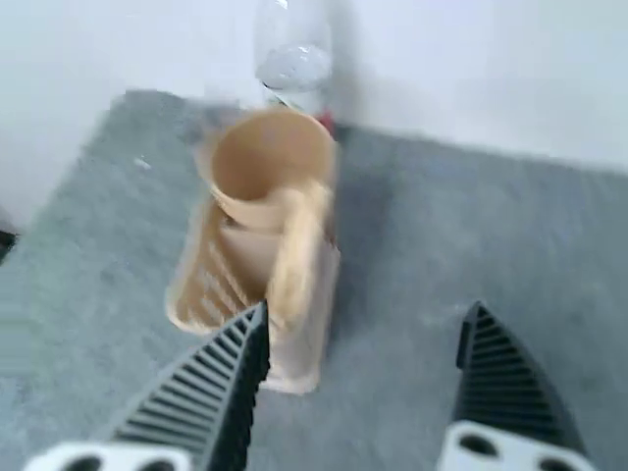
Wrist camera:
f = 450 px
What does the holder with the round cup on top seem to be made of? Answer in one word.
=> Plastic.
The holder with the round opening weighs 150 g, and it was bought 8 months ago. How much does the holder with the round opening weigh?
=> The holder weighs 150 g.
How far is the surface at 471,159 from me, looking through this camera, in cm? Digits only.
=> 41.4
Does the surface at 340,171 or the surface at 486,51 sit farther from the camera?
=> surface at 340,171
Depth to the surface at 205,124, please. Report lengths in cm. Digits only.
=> 43.4
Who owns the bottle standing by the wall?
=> Can't tell from the photo.
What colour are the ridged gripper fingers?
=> Black.
